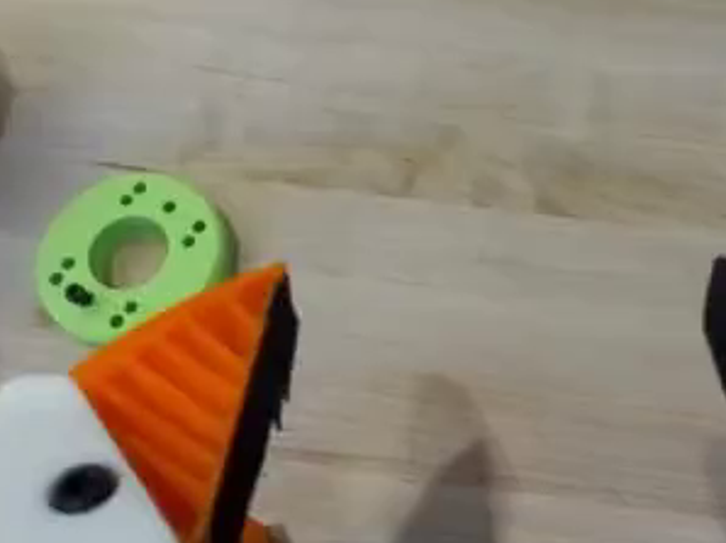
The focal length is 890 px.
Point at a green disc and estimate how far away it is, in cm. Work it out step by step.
Location: (127, 210)
Edge pixels: (40, 296), (209, 204)
Apparent size = sqrt((209 - 40)^2 + (296 - 204)^2) = 192 px
Real size: about 8.7 cm
Distance from the camera = focal length * real size / apparent size = 890 * 8.7 / 192 = 40.3 cm
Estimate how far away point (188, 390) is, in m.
0.188
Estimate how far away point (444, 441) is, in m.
0.403
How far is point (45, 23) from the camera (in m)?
0.500
